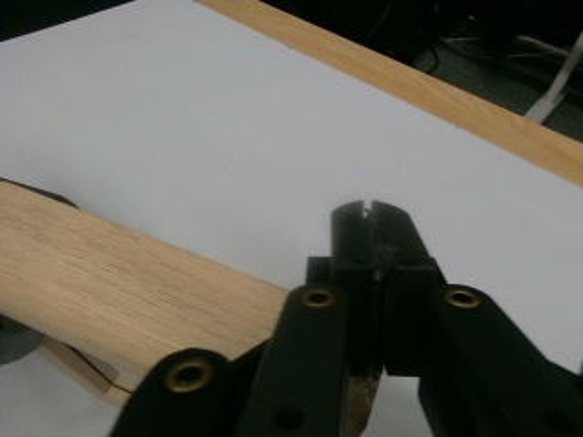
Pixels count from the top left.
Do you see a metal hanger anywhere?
No.

Could you check which is nearer to the camera, pixel (370, 308) or pixel (237, 195)?
Pixel (370, 308).

Need depth of the plank at (97, 274) from the camera.
0.091 meters.

